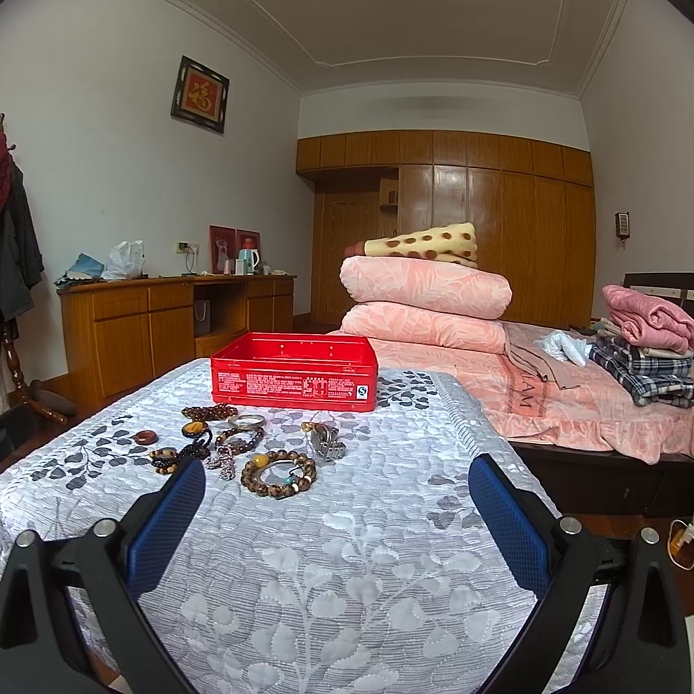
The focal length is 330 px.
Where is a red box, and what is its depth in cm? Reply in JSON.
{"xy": [263, 369], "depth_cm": 45.0}
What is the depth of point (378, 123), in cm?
319.8
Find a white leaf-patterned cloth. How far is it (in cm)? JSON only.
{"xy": [377, 579], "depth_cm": 18.2}
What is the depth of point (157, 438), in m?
0.344
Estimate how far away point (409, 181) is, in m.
3.253
